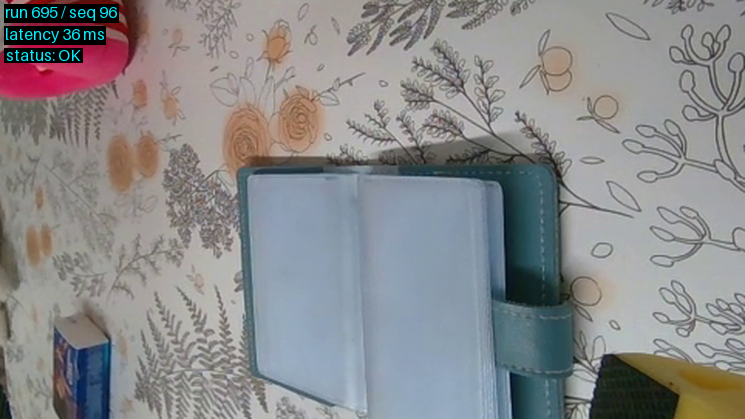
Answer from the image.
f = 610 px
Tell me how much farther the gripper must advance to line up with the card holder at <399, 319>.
Roughly 10.1 cm.
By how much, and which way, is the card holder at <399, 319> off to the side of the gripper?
3.7 cm to the right.
